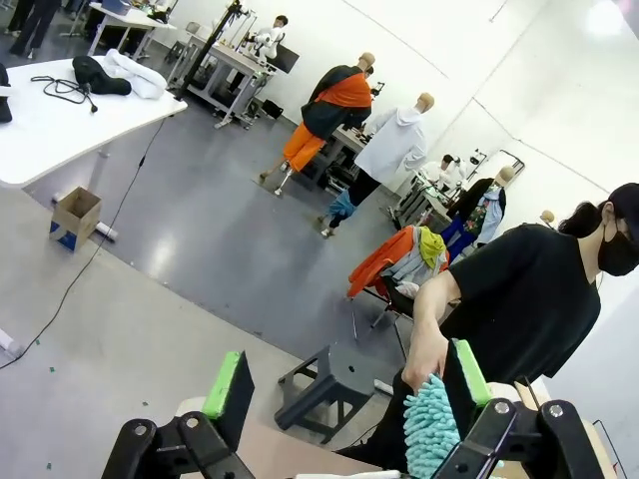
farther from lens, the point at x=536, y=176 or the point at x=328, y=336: the point at x=536, y=176
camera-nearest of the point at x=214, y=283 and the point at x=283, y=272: the point at x=214, y=283
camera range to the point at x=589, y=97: 4.24 m
